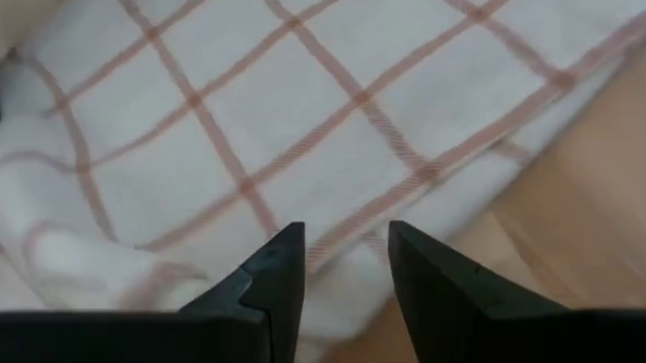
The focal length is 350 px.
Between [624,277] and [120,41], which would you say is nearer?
[624,277]

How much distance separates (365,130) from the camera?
0.17 m

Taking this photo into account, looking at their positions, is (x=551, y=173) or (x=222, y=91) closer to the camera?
(x=551, y=173)

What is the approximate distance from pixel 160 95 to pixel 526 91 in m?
0.19

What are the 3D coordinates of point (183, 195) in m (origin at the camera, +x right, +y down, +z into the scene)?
(-0.069, 0.007, 0.172)

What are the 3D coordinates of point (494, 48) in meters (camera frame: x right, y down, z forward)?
(0.081, -0.063, 0.168)

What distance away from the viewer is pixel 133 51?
20.9cm

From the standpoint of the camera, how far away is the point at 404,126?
0.16 meters

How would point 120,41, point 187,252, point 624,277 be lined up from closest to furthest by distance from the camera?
1. point 624,277
2. point 187,252
3. point 120,41

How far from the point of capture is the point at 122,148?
0.19m

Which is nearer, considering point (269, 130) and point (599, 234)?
point (599, 234)

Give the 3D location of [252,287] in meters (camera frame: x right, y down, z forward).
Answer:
(-0.013, 0.020, 0.066)

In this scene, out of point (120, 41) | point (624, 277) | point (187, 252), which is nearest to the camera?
point (624, 277)

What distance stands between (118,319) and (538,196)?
154 millimetres

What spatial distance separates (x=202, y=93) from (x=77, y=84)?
0.09m

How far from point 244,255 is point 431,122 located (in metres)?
0.10

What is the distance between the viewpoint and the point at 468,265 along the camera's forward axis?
0.08m

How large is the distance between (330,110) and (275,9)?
0.07 meters

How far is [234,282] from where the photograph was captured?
0.07 metres

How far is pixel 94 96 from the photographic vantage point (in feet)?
0.67

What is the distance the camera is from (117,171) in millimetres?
186

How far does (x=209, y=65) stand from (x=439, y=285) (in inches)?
6.76

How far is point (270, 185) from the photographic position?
16.6 centimetres
